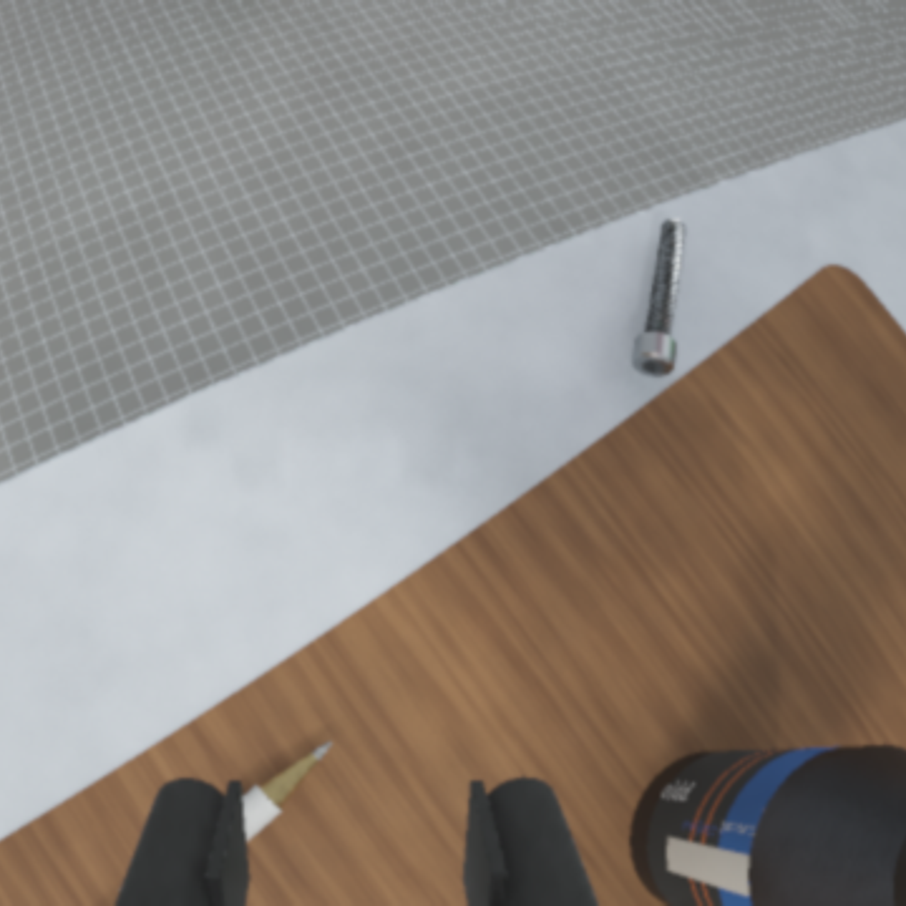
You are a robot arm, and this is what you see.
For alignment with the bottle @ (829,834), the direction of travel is right.
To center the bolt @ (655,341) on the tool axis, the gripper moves 10 centimeters right and 7 centimeters up.
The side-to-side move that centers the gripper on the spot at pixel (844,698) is 17 centimeters right.
